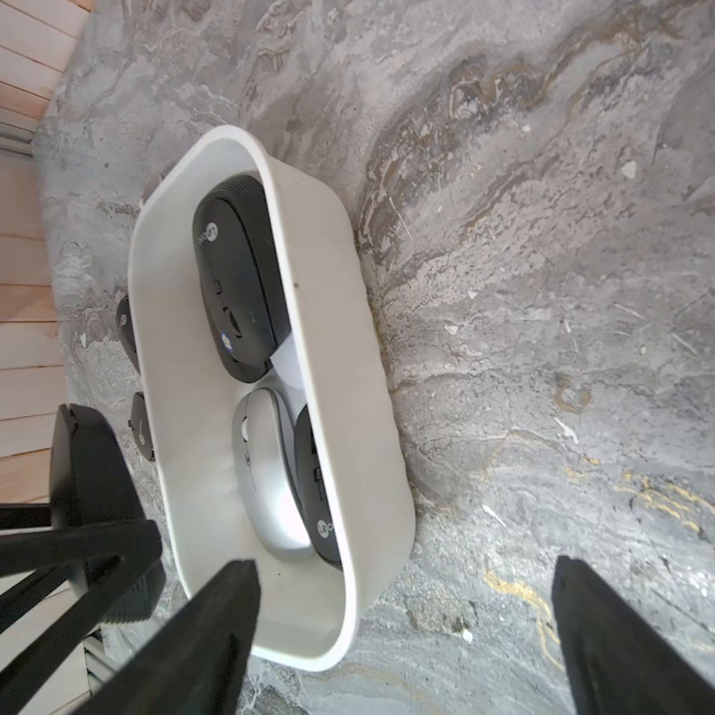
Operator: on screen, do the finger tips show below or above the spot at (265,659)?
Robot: Above
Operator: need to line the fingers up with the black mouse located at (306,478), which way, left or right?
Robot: Left
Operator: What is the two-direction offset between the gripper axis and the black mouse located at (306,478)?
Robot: 5.7 cm left / 6.5 cm down
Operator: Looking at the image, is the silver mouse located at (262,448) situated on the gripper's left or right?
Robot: Left
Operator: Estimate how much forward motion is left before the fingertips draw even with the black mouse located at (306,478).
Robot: 10.2 cm
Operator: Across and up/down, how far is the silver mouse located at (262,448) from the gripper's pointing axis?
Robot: 9.5 cm left / 7.7 cm down
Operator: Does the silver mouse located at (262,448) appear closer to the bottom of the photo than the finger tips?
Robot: No
